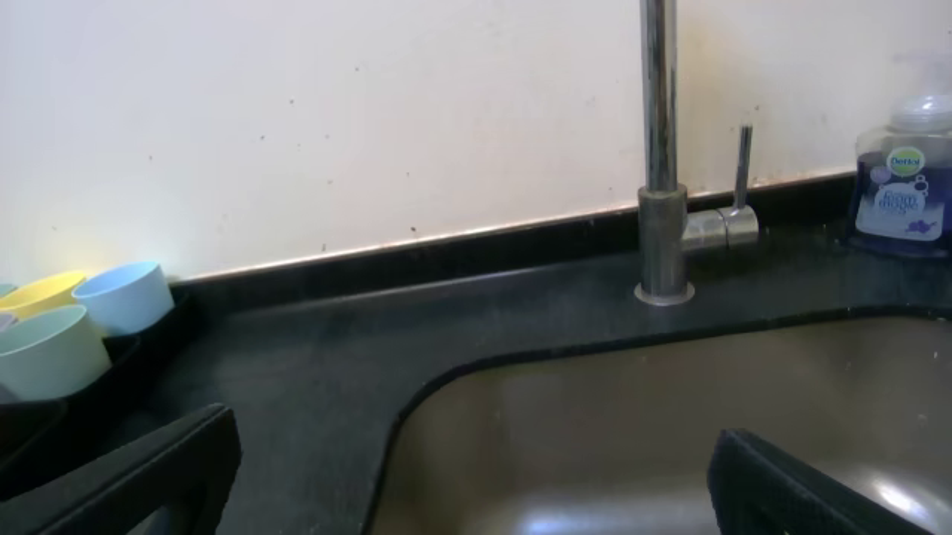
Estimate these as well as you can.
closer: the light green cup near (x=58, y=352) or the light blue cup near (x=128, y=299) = light green cup
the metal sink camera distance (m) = 0.41
